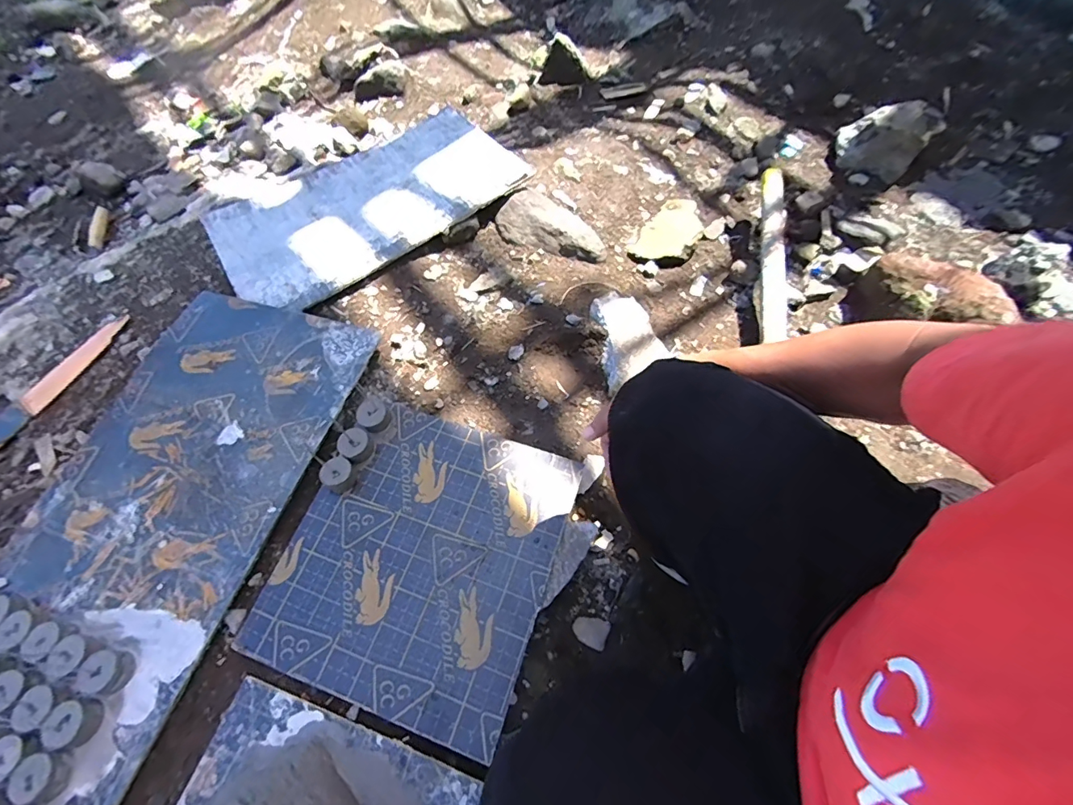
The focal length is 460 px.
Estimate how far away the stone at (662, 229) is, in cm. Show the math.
Opposite edges: (627, 253), (695, 202)
Actual size ≈ 20.8 cm
Size in the image = √((695 - 627)² + (253 - 202)²) = 85 px
Depth = focal length × actual size / size in the image = 460 × 20.8 / 85 = 112.6 cm
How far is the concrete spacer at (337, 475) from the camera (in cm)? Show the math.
Opposite edges: (337, 456), (337, 493)
Actual size ≈ 6.4 cm
Size in the image = 493 - 456 = 37 px
Depth = focal length × actual size / size in the image = 460 × 6.4 / 37 = 79.6 cm
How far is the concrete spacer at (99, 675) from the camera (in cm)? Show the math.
Opposite edges: (76, 672), (133, 672)
Actual size ≈ 8.2 cm
Size in the image = 133 - 76 = 57 px
Depth = focal length × actual size / size in the image = 460 × 8.2 / 57 = 66.2 cm
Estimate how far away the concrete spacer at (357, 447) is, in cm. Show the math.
Opposite edges: (354, 426), (354, 464)
Actual size ≈ 6.5 cm
Size in the image = 464 - 426 = 38 px
Depth = focal length × actual size / size in the image = 460 × 6.5 / 38 = 78.7 cm
